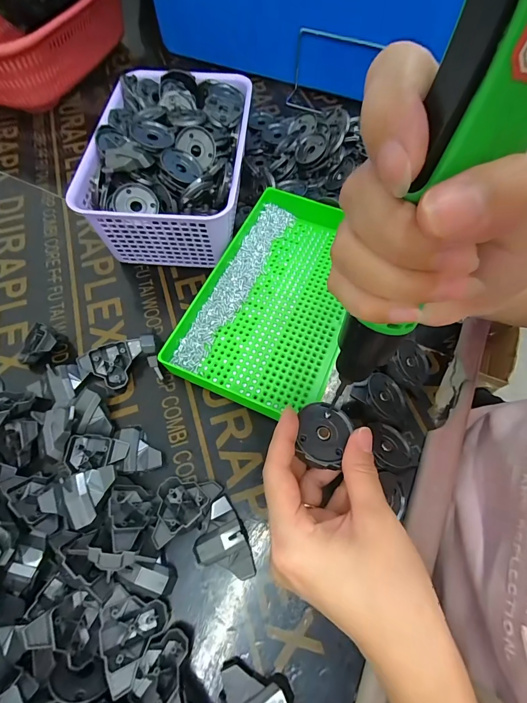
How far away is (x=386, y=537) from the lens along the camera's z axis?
0.576ft

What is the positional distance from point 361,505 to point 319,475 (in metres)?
0.047

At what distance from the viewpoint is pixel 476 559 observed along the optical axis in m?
0.239

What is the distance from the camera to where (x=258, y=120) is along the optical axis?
50.2 cm

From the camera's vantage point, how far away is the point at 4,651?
210 mm

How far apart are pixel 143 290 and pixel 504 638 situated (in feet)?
1.334

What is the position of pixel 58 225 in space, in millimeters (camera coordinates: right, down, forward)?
(-255, -157, 411)

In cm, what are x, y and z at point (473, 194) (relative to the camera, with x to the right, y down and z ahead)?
(6.0, -4.5, 9.5)

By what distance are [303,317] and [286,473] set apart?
7.25 inches

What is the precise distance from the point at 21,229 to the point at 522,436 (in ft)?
1.840

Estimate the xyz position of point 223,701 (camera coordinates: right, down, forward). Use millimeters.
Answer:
(-27, 236, 223)

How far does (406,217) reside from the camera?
11.0cm

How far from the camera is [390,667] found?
0.521ft

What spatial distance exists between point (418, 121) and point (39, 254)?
1.436 ft

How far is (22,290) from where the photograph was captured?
0.374 m

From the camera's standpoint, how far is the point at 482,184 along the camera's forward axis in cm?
9.5

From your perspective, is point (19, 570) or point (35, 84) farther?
point (35, 84)

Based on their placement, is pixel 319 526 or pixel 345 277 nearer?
pixel 345 277

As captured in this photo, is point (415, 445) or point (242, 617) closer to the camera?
point (242, 617)

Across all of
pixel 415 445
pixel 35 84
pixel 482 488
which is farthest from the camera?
pixel 35 84

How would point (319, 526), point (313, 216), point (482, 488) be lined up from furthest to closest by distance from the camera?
point (313, 216), point (482, 488), point (319, 526)

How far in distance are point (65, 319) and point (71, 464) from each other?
16.1 centimetres

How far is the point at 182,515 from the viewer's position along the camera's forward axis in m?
0.271
